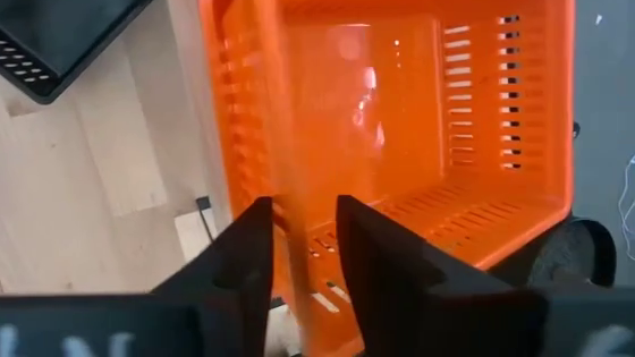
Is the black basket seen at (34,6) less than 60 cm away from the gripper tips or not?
Yes.
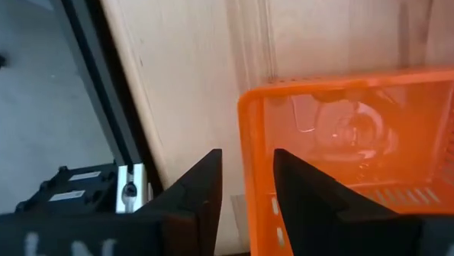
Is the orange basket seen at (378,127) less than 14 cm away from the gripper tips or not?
Yes.
